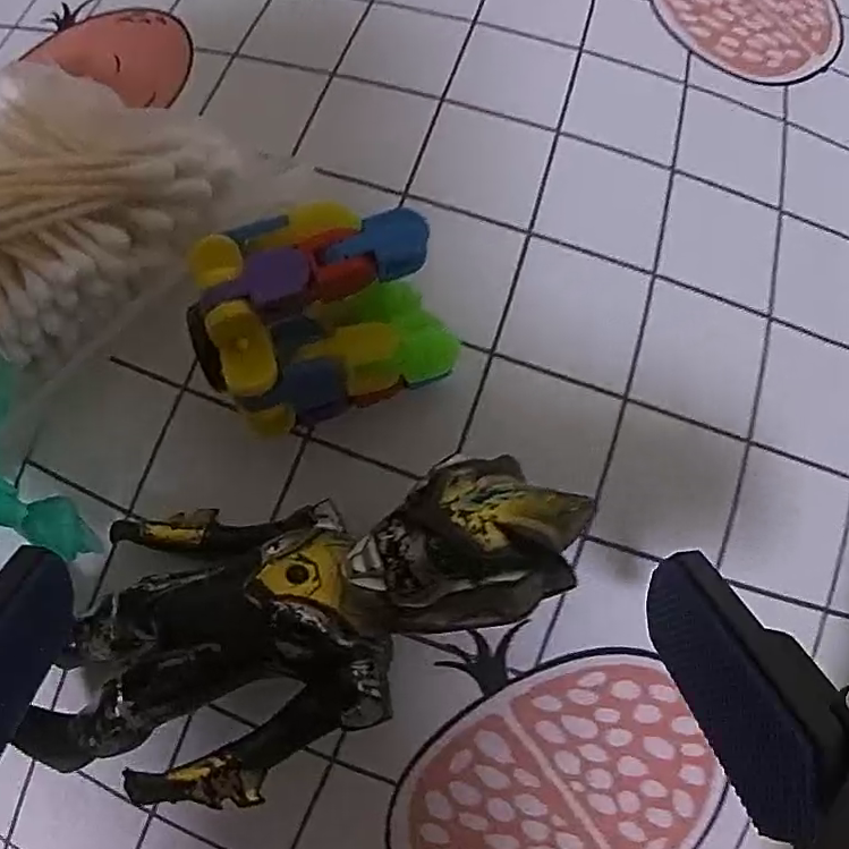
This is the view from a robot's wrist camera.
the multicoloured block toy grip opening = 3.7 centimetres
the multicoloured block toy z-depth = 11.4 centimetres
